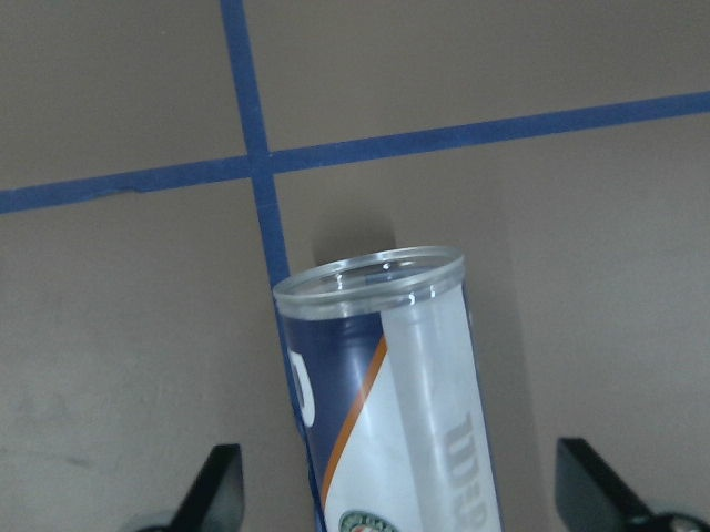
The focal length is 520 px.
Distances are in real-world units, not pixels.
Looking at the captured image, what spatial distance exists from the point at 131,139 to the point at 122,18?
0.163 ft

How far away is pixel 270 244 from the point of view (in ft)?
0.760

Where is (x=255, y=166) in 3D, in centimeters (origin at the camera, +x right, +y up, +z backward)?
(-4.4, 4.4, -22.7)

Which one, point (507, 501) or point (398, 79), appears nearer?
point (398, 79)

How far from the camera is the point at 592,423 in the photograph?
25.8 cm

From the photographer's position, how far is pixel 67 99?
21.6 centimetres

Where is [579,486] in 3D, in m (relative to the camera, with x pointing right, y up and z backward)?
(0.056, -0.055, -0.129)

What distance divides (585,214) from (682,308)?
0.235 ft

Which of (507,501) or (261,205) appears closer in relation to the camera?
(261,205)

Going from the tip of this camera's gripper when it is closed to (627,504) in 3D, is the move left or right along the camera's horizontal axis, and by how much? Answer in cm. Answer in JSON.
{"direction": "right", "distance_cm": 4.6}

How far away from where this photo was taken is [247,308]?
0.770 ft

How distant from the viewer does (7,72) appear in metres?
0.213

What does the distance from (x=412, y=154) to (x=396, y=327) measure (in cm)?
9.6

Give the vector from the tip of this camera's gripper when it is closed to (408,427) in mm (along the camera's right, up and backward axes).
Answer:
(6, 4, -14)

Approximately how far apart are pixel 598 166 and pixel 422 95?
9.0cm

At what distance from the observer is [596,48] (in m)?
0.234

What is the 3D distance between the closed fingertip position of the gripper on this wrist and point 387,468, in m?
0.019

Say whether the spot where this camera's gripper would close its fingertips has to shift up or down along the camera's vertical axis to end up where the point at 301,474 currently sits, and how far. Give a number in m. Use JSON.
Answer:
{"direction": "down", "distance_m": 0.042}

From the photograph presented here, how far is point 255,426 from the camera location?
0.242 m

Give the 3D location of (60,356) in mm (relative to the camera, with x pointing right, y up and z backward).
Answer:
(-132, -40, -229)

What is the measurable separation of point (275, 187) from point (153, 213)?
54 millimetres

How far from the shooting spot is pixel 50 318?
0.743 feet

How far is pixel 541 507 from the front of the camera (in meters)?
0.261

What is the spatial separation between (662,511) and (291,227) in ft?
0.797
